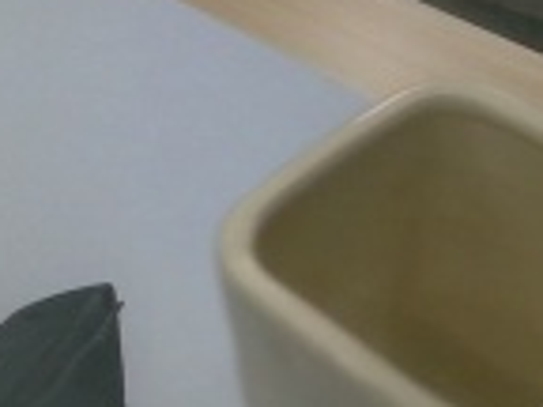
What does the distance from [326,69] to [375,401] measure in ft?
0.975

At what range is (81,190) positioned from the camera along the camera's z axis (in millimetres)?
334

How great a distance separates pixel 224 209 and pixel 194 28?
126mm

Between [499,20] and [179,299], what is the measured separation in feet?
4.643

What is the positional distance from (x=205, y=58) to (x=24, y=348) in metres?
0.318

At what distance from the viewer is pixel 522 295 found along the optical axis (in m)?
0.215

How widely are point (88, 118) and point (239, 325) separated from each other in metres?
0.224

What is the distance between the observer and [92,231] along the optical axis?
317 mm

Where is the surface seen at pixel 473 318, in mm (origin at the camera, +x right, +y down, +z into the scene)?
(59, 34, 234)

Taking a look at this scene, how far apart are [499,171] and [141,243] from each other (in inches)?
6.22

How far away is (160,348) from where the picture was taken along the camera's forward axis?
276 mm

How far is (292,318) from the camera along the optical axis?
144 millimetres

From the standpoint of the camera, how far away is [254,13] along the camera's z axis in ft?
1.497

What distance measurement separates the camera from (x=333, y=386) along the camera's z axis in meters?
0.144

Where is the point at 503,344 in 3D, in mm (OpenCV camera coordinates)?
(68, 41, 233)

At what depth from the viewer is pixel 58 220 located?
1.059 ft

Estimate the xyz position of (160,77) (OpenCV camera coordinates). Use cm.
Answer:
(-4.9, -5.6, 38.3)

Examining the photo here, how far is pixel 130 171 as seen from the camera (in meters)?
0.339
